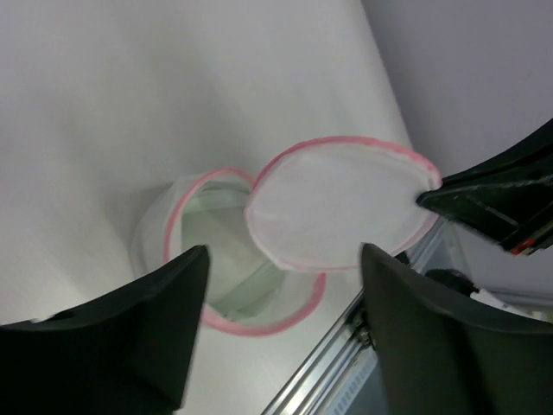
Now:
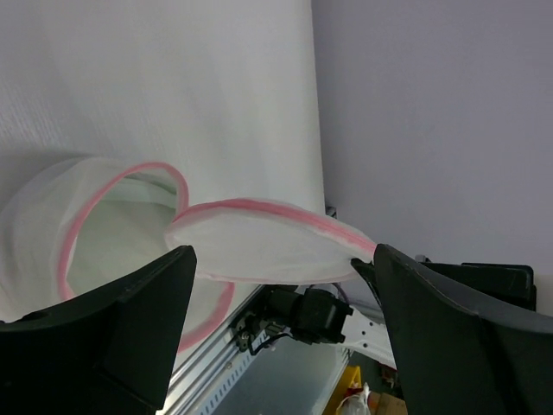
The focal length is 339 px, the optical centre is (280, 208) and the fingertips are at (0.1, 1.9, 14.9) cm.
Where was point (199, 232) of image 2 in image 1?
[265, 203]
